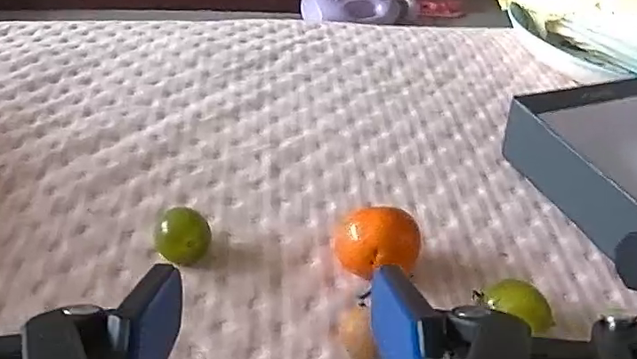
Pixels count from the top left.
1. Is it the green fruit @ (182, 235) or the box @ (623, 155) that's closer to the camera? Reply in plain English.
Of the two, the green fruit @ (182, 235) and the box @ (623, 155), the one nearest the camera is the green fruit.
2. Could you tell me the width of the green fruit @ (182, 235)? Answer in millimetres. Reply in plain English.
The real-world width of the green fruit @ (182, 235) is close to 27 mm.
